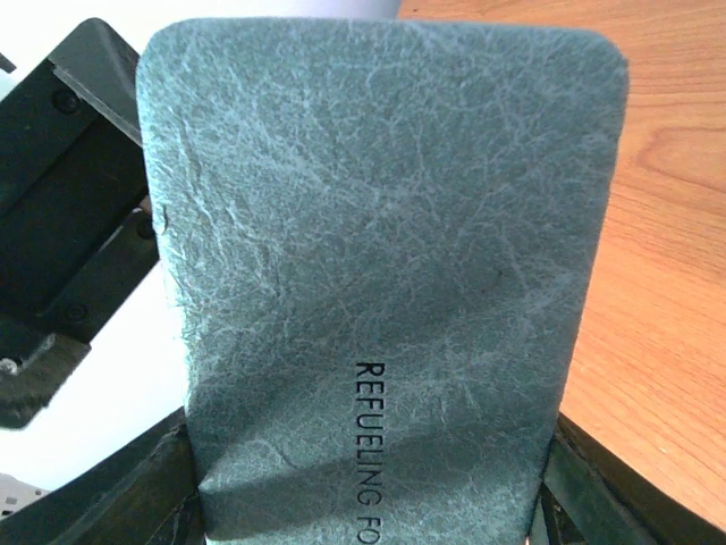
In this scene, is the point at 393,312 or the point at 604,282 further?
the point at 604,282

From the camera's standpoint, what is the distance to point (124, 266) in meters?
0.166

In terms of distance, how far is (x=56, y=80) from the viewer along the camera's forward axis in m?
0.137

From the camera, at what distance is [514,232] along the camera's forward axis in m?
0.062

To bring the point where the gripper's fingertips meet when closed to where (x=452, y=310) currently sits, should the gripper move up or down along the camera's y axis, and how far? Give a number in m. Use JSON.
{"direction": "up", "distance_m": 0.027}

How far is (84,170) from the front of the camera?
0.496 feet

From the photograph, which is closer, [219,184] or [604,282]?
[219,184]

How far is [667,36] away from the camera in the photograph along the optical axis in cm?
25.7

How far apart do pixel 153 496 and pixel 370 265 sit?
48mm

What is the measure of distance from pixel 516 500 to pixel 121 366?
0.756 metres

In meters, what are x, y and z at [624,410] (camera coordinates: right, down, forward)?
(0.143, 0.076, 0.240)

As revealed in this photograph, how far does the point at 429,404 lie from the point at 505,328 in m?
0.018

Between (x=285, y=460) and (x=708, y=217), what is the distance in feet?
0.803

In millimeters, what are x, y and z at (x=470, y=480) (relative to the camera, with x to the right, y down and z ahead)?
(19, 37, 79)

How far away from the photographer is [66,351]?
0.141 m

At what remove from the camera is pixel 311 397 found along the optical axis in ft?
0.237

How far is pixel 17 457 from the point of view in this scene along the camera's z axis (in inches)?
27.09

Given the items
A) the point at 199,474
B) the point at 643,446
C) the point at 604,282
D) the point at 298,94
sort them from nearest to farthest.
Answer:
the point at 298,94
the point at 199,474
the point at 643,446
the point at 604,282

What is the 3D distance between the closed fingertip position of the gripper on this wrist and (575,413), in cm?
21.7

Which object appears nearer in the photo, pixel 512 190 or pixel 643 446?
pixel 512 190

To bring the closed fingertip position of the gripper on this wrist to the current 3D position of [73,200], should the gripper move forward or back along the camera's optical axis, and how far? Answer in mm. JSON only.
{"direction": "forward", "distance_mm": 56}

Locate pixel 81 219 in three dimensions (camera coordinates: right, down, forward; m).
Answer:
(-0.100, -0.018, 0.156)

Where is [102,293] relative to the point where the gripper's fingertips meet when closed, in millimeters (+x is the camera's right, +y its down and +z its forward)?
(-99, -24, 69)

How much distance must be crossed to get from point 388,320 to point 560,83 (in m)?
0.039

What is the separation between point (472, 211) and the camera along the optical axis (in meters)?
0.061

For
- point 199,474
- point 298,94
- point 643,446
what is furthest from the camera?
point 643,446

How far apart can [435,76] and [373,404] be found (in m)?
0.050
